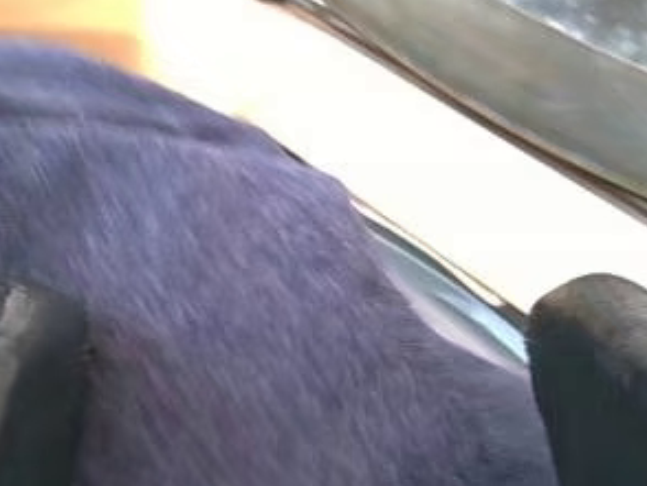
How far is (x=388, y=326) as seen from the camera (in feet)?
0.370

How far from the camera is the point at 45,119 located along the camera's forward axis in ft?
0.389

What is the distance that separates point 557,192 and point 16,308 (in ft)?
1.169

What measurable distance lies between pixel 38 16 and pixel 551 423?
0.395 metres

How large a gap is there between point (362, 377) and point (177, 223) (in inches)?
1.17

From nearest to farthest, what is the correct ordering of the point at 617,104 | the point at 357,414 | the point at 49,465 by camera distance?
1. the point at 49,465
2. the point at 357,414
3. the point at 617,104

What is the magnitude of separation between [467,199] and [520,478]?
1.098 feet

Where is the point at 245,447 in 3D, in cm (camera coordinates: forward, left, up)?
(9.8, 0.9, -2.3)

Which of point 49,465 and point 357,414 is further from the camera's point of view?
point 357,414

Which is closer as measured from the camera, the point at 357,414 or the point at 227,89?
the point at 357,414

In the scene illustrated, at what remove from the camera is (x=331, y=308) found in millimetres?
111

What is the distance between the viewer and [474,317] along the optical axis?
435 mm

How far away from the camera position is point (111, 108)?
0.128 meters

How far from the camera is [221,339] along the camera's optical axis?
0.342 ft

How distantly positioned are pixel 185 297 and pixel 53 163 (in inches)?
1.00

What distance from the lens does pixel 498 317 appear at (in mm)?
428

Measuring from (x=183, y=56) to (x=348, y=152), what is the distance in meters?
0.108

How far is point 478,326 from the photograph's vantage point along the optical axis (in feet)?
1.426

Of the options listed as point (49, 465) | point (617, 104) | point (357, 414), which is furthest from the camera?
point (617, 104)

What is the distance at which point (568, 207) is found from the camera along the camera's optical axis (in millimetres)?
408

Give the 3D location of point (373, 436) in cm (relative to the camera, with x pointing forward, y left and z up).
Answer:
(10.4, -0.6, -2.2)

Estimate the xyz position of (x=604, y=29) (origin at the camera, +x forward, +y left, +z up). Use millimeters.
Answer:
(411, -124, 95)

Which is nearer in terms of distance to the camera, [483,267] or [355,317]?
[355,317]
